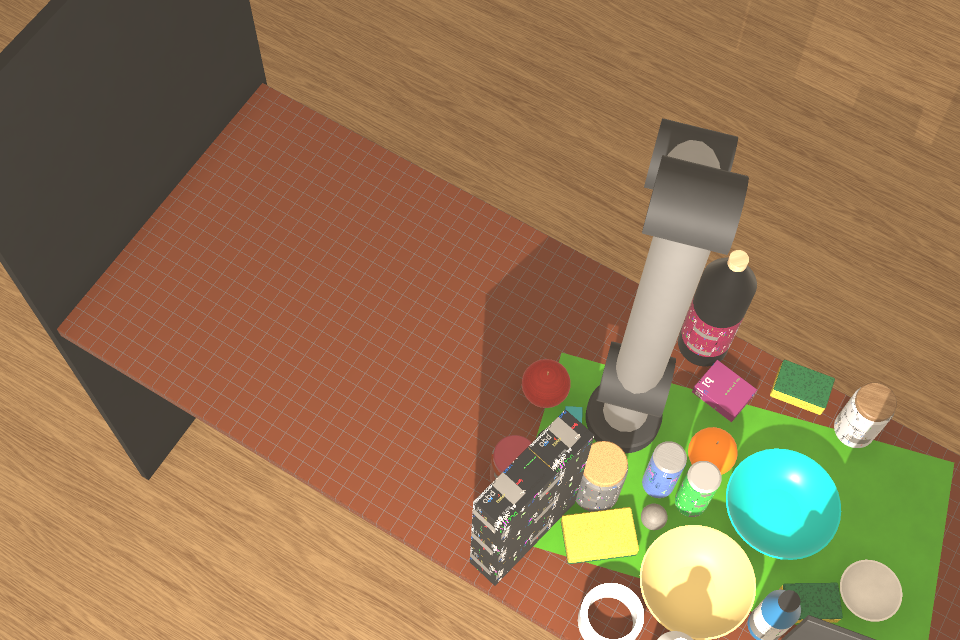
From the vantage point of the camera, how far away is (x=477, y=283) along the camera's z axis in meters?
2.30

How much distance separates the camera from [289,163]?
2396mm

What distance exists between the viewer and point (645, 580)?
2035 mm

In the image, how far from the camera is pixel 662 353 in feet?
6.11

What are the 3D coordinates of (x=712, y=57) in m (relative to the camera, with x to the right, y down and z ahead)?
(0.628, -0.709, 3.500)

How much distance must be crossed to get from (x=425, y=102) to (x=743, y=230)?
89.2 centimetres

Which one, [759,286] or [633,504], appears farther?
[759,286]

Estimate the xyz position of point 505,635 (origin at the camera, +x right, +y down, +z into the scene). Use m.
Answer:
(0.055, 0.686, 2.819)

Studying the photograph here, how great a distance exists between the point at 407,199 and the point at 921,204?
1.58 m

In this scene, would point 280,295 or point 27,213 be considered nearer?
point 27,213

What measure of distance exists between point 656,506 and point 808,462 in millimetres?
264

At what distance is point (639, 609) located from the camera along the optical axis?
2.00 m

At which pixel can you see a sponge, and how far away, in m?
(817,600), 2.033 m

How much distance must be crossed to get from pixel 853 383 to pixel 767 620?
1.28 metres

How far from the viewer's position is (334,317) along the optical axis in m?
2.26

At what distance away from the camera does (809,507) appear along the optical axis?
2.12 m

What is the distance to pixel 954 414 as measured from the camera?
306.6 centimetres
